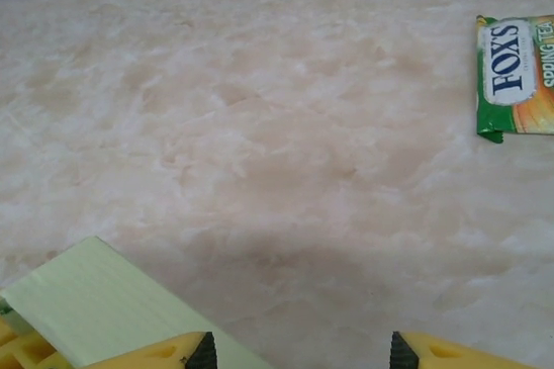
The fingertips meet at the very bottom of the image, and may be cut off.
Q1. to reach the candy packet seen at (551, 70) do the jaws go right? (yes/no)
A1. Yes.

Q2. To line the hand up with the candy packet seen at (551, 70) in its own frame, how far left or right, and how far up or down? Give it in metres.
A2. Right: 0.179 metres; up: 0.034 metres.

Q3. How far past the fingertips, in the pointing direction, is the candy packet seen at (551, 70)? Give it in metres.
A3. Roughly 0.225 metres.

